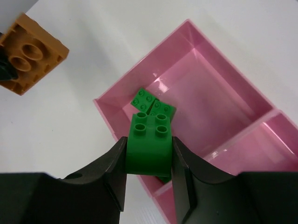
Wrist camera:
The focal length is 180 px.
Which of the two, the spot at column 196, row 41 or the green brick @ column 150, row 135, is further from the camera? Use a full sentence. Answer: As for the spot at column 196, row 41 and the green brick @ column 150, row 135, the farther away is the spot at column 196, row 41.
Checking: how far is the spot at column 274, row 7 from my camera right now? [mm] Use a full sentence. Answer: From the look of it, the spot at column 274, row 7 is 264 mm from the camera.
dist the spot at column 118, row 152 to the green brick @ column 150, row 135? [mm] Use a full sentence. Answer: The real-world distance between the spot at column 118, row 152 and the green brick @ column 150, row 135 is approximately 35 mm.
Can you tell me whether the spot at column 98, row 179 or the spot at column 118, row 152 is closer to the camera? Use a full sentence. Answer: Between the spot at column 98, row 179 and the spot at column 118, row 152, the one that comes first in depth is the spot at column 98, row 179.
Estimate, in the real 3D scene, the distance from the spot at column 181, row 153 to the spot at column 98, row 179. [mm] Use a full sentence. Answer: distance from the spot at column 181, row 153 to the spot at column 98, row 179 is roughly 53 mm
Check: the spot at column 150, row 70 nearer than 100 mm to camera? Answer yes or no. Answer: no
